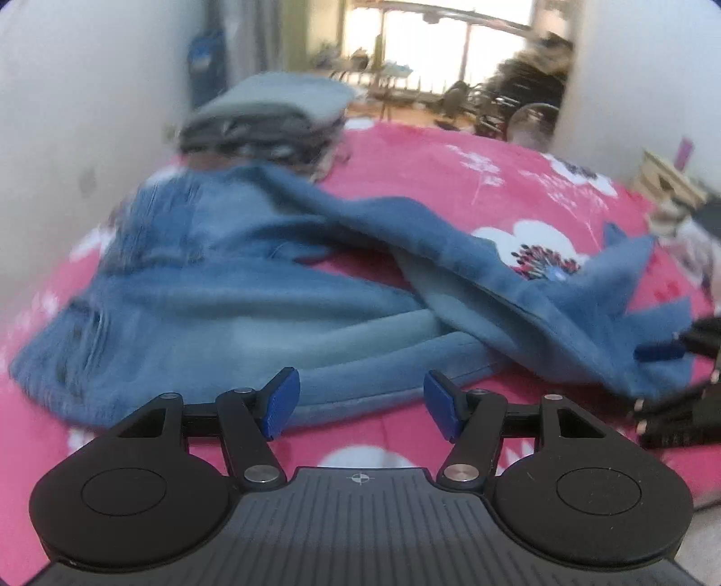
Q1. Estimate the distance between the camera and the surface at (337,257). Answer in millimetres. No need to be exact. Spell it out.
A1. Three hundred thirty-four millimetres.

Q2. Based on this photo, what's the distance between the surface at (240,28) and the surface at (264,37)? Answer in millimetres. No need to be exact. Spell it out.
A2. One hundred forty-three millimetres.

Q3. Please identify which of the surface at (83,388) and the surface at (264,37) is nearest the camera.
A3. The surface at (83,388).

